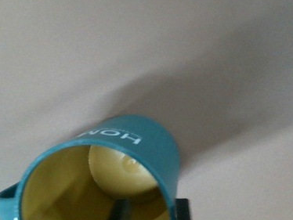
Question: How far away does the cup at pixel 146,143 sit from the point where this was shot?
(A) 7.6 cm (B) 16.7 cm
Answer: (B) 16.7 cm

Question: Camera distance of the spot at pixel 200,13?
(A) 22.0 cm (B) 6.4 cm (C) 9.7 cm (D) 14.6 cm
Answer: (A) 22.0 cm

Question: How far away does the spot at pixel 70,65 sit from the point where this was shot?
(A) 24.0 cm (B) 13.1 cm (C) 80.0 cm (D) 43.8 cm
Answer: (A) 24.0 cm

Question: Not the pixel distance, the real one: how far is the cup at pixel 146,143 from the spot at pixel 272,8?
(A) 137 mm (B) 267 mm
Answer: (A) 137 mm

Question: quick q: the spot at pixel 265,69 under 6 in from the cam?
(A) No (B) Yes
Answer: (A) No

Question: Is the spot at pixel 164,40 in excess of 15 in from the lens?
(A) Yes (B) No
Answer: (B) No

